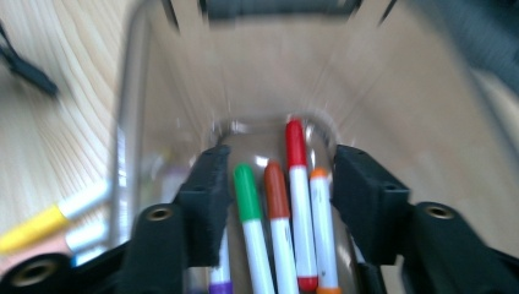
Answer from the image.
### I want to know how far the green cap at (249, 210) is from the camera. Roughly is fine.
around 20 cm

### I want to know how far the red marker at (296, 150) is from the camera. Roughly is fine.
around 22 cm

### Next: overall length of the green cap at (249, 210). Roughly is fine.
around 4 cm

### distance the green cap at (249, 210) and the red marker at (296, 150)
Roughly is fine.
around 6 cm

